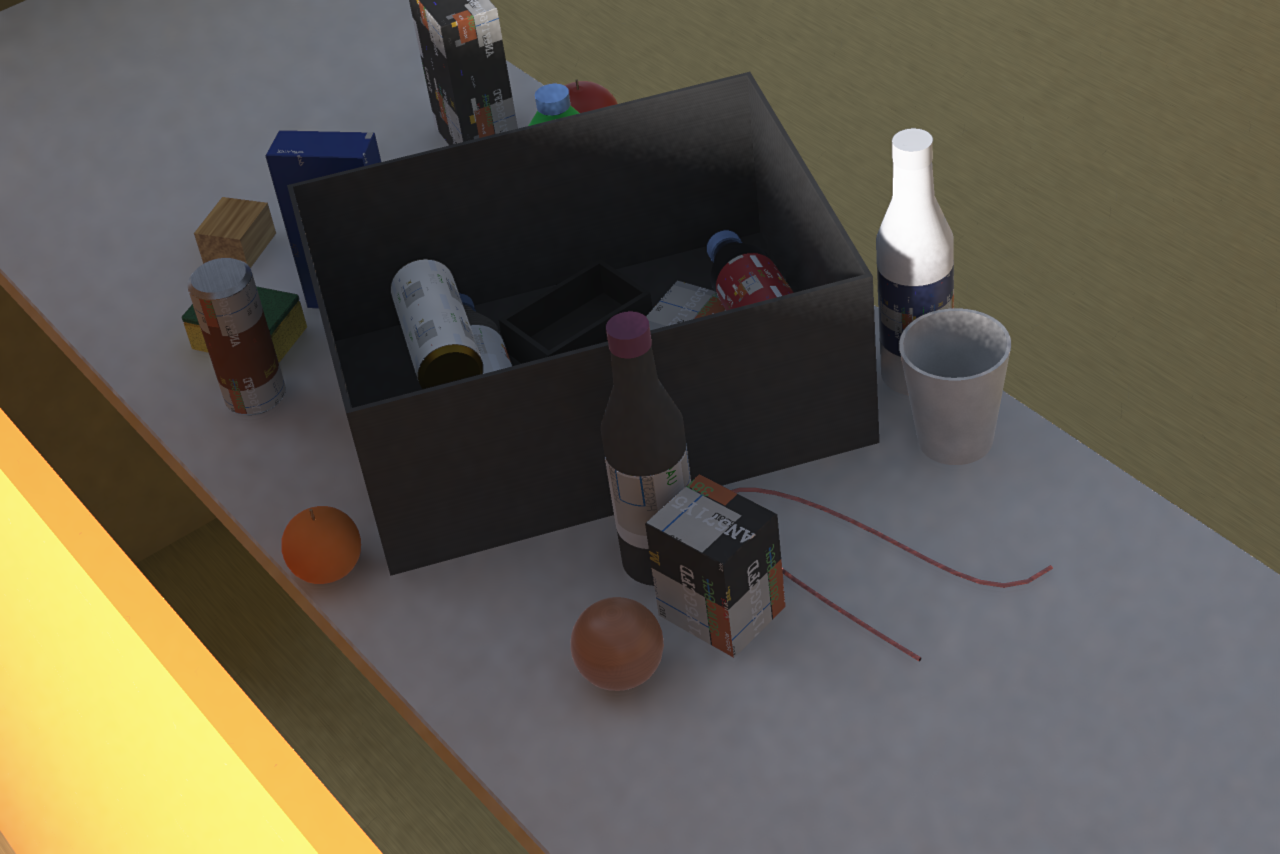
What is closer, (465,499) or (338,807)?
(338,807)

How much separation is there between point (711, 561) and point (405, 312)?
0.387 metres

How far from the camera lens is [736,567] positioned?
1455 mm

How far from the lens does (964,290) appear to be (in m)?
3.084

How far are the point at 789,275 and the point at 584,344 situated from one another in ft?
0.638

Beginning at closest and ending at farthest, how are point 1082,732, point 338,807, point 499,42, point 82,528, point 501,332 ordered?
point 338,807
point 82,528
point 1082,732
point 501,332
point 499,42

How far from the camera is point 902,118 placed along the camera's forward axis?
342.6 cm

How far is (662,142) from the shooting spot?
1.777 m

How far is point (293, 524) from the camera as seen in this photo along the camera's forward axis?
5.190 ft

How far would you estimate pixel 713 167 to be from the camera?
1.808 meters

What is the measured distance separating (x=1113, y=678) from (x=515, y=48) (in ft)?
8.125

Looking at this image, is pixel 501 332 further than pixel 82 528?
Yes

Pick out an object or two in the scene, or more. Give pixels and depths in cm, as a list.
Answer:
- box (716,564): 144.4 cm
- bottle (640,441): 147.0 cm

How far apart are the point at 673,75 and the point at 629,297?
187.2 cm

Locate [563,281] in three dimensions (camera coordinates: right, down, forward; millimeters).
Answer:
(-66, -125, 1789)

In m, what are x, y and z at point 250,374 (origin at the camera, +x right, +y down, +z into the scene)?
(-0.324, -0.044, 1.728)

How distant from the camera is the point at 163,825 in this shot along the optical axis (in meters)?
1.214

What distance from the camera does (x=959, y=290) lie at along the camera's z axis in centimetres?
308.5
